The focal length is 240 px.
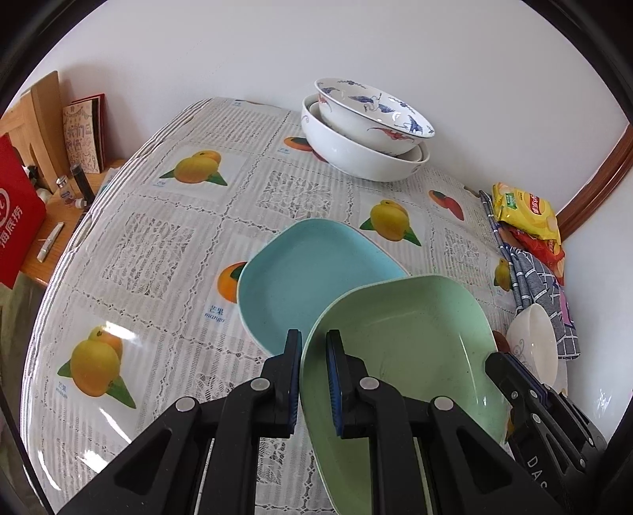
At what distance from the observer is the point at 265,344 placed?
5.95 inches

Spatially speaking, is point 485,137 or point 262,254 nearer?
point 262,254

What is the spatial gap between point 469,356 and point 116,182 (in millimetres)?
404

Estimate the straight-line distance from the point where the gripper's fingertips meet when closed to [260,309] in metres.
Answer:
0.06

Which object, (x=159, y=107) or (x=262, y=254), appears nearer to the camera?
(x=262, y=254)

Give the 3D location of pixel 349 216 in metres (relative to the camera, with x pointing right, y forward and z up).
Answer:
(0.043, 0.272, 0.068)

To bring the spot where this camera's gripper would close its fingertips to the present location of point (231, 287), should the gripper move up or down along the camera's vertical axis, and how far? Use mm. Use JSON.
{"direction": "up", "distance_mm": 25}

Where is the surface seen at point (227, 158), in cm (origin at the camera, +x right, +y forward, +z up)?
(-10.8, 27.2, 15.0)

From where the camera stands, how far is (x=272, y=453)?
145mm

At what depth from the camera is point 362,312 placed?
13.9 centimetres

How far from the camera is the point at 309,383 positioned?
0.11 meters

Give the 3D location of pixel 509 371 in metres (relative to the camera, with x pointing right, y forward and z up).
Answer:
(0.125, 0.108, -0.061)

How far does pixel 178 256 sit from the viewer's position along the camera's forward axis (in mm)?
197

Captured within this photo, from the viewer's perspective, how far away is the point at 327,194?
0.28 m

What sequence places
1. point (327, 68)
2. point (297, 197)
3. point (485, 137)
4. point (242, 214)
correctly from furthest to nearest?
1. point (485, 137)
2. point (327, 68)
3. point (297, 197)
4. point (242, 214)

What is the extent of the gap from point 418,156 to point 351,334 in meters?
0.29

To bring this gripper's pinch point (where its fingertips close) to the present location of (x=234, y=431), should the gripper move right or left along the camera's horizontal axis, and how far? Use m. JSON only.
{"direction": "left", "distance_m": 0.022}

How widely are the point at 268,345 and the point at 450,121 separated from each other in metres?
0.50

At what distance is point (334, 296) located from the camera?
21.1cm

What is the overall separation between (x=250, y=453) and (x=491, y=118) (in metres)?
0.59

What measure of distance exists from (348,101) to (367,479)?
0.46 meters

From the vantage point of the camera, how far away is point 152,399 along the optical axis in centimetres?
13.7

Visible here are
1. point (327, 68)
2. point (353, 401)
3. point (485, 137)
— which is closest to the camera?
point (353, 401)

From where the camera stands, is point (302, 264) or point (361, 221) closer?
point (302, 264)

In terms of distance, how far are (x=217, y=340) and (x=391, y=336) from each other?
0.426 feet

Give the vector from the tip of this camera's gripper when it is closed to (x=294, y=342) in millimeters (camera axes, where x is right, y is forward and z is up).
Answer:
(-8, -25, 5)

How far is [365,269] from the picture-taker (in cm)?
23.0
